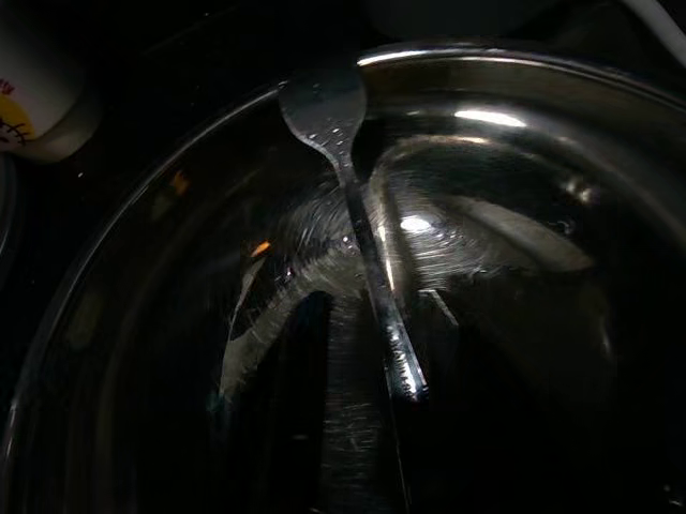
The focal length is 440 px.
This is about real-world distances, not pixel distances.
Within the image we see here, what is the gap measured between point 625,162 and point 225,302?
0.12m

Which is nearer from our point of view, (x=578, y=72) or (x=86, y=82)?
(x=578, y=72)

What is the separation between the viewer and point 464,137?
12.6 cm

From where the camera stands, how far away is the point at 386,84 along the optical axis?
115 mm

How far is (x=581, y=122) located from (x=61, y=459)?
155 millimetres

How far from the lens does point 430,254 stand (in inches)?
4.87

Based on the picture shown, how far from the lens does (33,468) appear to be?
0.10 metres

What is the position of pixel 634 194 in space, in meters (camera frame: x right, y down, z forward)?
(0.073, -0.016, 0.111)

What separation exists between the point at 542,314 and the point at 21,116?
27.0 cm

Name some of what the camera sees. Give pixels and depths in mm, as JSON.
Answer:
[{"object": "bowl", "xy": [513, 75], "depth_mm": 106}, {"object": "metal spoon", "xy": [360, 230], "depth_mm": 106}]

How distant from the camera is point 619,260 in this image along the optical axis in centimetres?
11.3

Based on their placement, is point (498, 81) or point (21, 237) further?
point (21, 237)

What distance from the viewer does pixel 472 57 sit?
102 mm

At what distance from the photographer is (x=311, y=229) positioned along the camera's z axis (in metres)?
0.13

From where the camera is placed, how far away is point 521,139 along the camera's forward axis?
0.12m

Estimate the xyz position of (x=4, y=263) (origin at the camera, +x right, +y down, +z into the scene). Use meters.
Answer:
(-0.182, 0.004, 0.230)

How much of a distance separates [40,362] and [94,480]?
3.5cm
